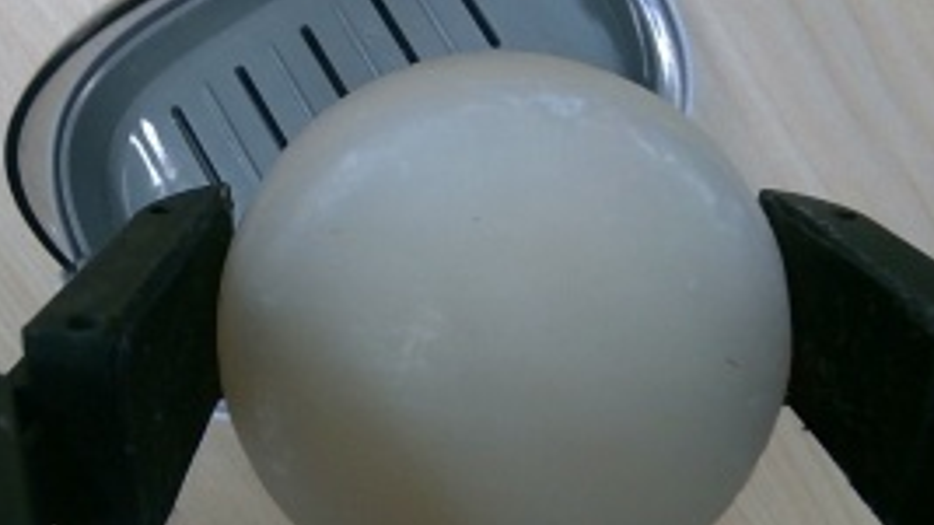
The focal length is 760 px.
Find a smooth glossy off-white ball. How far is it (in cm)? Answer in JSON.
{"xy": [505, 292], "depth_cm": 7.4}
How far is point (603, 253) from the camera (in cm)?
7.3
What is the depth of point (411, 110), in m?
0.08
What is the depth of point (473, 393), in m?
0.07
